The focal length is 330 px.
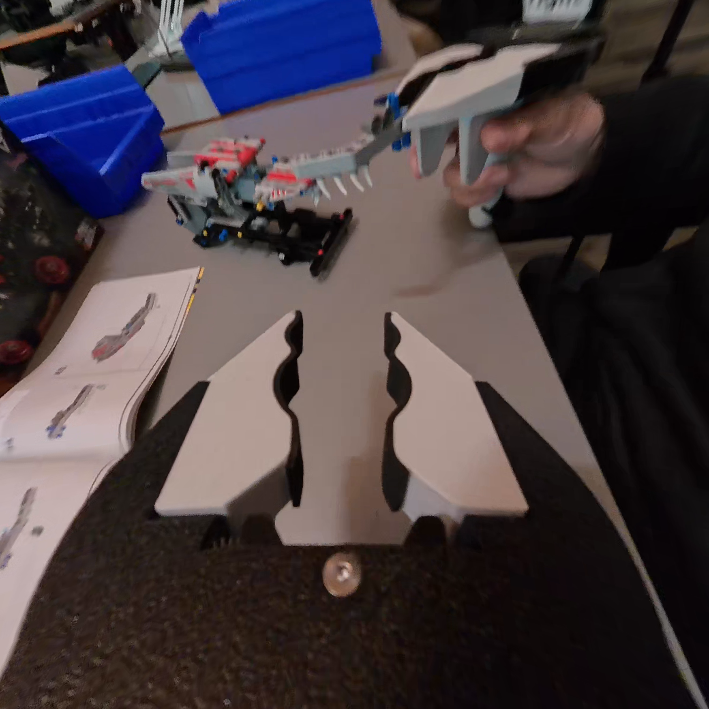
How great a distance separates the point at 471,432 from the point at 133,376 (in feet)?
0.87

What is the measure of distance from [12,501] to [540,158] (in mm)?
420

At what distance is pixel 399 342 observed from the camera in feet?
0.37

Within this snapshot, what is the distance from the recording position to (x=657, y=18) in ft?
6.99

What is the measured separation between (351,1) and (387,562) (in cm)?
65.6

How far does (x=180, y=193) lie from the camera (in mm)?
287

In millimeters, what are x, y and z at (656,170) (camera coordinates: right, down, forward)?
(245, -150, 271)

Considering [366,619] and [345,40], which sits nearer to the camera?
[366,619]

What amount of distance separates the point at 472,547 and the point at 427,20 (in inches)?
46.72

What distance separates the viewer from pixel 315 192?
26.2 centimetres

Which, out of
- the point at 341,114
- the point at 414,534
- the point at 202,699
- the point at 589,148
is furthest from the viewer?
the point at 341,114

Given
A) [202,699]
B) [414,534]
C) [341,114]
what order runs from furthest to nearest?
[341,114] > [414,534] > [202,699]

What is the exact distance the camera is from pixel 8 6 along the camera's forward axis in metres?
1.99

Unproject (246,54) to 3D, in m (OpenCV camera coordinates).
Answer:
(-0.164, -0.453, 0.480)

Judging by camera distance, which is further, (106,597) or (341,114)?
(341,114)

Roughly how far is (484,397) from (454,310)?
16.8 cm

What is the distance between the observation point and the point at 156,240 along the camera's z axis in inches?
14.61

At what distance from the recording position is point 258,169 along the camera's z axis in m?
0.28

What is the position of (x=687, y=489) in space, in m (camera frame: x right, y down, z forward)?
(0.176, 0.071, 0.181)

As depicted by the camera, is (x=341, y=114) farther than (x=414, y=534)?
Yes

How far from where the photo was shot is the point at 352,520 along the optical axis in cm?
18.3

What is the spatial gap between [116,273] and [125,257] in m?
0.03

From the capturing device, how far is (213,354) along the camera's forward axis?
264 mm
